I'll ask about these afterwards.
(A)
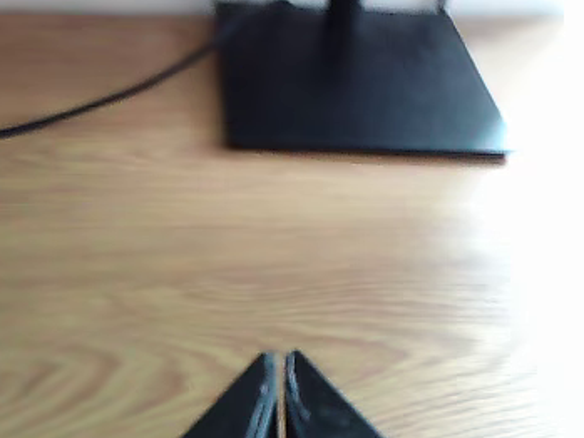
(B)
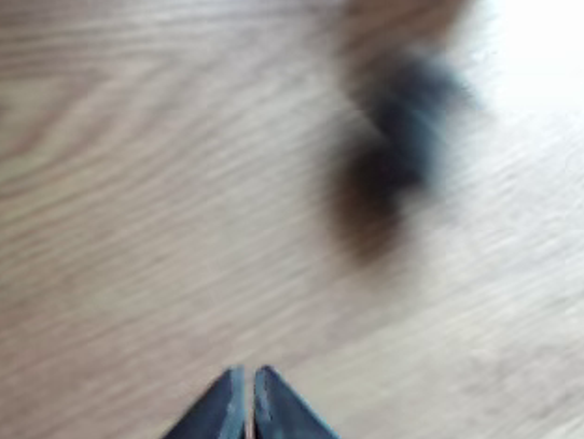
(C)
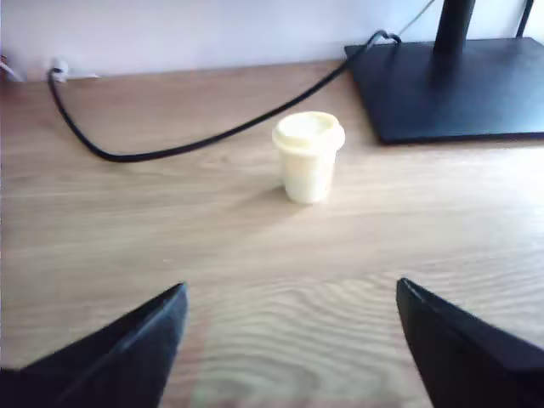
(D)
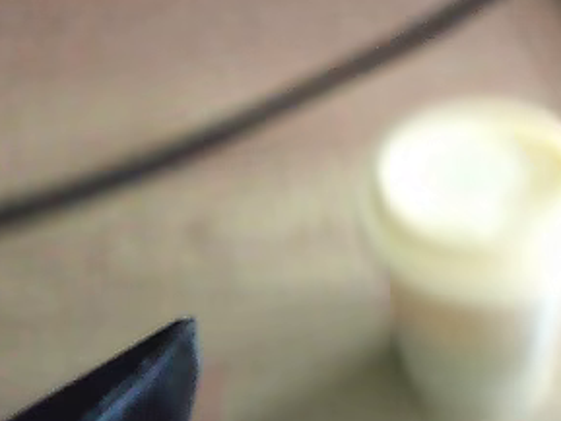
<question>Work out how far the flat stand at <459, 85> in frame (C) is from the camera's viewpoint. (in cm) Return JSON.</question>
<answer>{"answer_cm": 30.1}</answer>
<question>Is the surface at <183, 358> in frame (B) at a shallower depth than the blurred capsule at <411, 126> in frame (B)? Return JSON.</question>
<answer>{"answer": true}</answer>
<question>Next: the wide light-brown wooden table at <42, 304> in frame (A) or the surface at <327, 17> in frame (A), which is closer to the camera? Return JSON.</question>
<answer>{"answer": "wide light-brown wooden table at <42, 304> in frame (A)"}</answer>
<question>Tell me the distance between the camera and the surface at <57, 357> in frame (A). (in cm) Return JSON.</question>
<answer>{"answer_cm": 32.2}</answer>
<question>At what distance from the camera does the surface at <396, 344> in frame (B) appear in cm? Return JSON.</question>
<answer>{"answer_cm": 25.2}</answer>
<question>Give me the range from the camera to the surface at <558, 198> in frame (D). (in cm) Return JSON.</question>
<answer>{"answer_cm": 11.8}</answer>
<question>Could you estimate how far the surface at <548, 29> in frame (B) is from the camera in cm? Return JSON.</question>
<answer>{"answer_cm": 33.6}</answer>
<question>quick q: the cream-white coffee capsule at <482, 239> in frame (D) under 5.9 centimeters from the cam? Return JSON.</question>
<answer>{"answer": false}</answer>
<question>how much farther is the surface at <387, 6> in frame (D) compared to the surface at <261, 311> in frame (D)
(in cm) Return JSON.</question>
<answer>{"answer_cm": 7.7}</answer>
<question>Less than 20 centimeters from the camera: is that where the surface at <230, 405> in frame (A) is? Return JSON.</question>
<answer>{"answer": true}</answer>
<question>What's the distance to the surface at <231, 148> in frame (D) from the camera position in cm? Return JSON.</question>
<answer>{"answer_cm": 20.3}</answer>
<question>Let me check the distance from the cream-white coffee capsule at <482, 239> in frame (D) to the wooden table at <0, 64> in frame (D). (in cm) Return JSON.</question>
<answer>{"answer_cm": 16.4}</answer>
